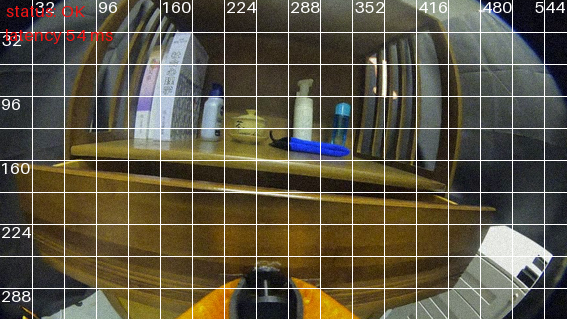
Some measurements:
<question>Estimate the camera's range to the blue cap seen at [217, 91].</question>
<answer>Roughly 40.9 centimeters.</answer>
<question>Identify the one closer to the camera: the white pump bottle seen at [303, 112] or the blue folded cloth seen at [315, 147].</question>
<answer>The blue folded cloth.</answer>
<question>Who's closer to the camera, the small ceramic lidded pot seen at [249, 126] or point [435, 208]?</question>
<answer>Point [435, 208].</answer>
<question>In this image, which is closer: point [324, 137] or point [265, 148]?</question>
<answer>Point [265, 148].</answer>
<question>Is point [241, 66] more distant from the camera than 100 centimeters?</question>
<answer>No.</answer>
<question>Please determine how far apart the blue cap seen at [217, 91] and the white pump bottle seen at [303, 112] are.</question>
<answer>Roughly 19.4 centimeters.</answer>
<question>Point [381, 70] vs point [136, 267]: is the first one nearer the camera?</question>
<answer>No.</answer>
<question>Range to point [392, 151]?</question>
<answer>Roughly 41.5 centimeters.</answer>
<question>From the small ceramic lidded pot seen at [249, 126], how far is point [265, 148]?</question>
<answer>Roughly 9.2 centimeters.</answer>
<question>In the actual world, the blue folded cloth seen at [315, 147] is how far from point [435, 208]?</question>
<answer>Roughly 28.4 centimeters.</answer>
